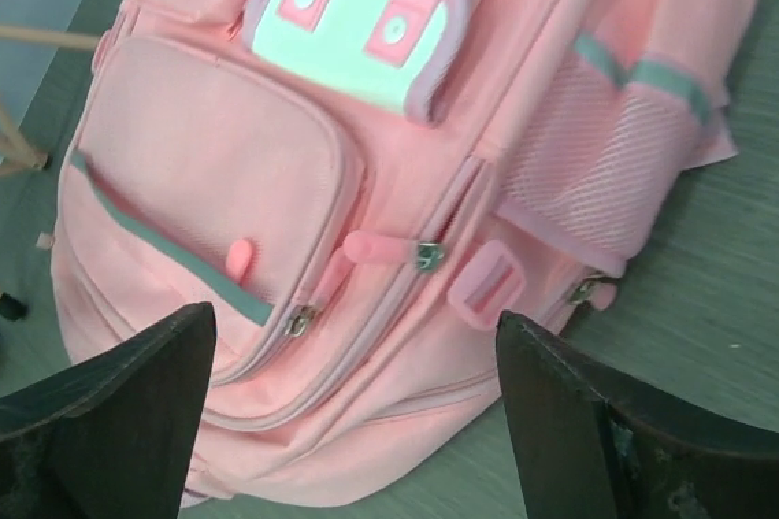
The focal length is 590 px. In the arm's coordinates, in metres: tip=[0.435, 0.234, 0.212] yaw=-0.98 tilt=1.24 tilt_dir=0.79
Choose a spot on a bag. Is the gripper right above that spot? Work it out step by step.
Bag: pixel (401, 114)
Going straight down, the gripper lands at: (538, 381)
Gap right in the image ≈ -0.022 m
Gap up in the image ≈ 0.104 m
Image right, in the arm's axes = (cos(yaw), sin(yaw)) = (cos(-0.98), sin(-0.98)) = (0.557, -0.830)
Image up, in the arm's axes = (-sin(yaw), cos(yaw)) = (0.830, 0.557)
Move = gap right × image right + gap up × image up = -0.022 × (0.557, -0.830) + 0.104 × (0.830, 0.557) = (0.074, 0.076) m
Goal = tip + move = (0.435, 0.234) + (0.074, 0.076) = (0.509, 0.310) m
Distance to move = √(0.074² + 0.076²) = 0.106 m
Lined up (within 0.02 m)? 0.106 ≥ 0.02, so no
